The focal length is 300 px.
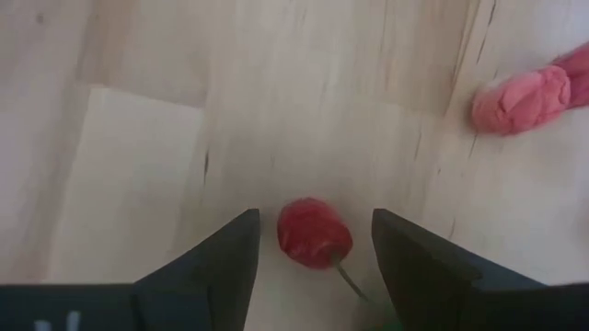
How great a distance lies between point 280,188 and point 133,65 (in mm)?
69

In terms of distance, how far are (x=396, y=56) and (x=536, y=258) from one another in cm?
10.2

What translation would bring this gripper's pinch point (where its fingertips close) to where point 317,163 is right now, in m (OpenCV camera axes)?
(-0.001, -0.020, 0.005)

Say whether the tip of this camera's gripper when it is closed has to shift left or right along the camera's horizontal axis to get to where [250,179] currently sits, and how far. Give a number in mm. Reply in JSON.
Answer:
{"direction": "left", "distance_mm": 26}

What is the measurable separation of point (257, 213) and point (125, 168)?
51 mm

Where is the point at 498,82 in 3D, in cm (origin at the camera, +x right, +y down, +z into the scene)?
(8.3, -3.4, 11.9)

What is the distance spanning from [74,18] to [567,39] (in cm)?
19.3

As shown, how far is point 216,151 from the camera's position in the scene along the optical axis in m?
0.11

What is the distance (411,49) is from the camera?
0.384ft

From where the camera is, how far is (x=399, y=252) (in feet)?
0.28

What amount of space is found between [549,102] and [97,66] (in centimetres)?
15.8

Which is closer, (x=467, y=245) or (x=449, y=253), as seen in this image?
(x=449, y=253)

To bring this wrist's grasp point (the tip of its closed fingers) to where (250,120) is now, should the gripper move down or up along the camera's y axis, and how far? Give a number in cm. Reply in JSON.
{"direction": "up", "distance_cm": 3.6}

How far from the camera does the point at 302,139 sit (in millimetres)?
113

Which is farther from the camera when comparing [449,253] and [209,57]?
[209,57]

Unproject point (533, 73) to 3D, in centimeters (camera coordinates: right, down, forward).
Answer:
(8.4, -3.3, 10.3)

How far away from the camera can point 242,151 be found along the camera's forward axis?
111mm

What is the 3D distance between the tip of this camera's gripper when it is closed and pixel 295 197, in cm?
1.2

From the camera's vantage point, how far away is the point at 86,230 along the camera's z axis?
10.6cm

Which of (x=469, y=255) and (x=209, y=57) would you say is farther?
(x=209, y=57)

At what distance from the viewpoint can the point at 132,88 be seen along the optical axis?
0.11m

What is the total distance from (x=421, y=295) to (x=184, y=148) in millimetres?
89

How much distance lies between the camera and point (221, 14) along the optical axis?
4.33 inches

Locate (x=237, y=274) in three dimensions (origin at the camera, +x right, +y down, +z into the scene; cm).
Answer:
(-1.4, 2.7, 7.6)

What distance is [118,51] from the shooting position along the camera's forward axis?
0.350 ft
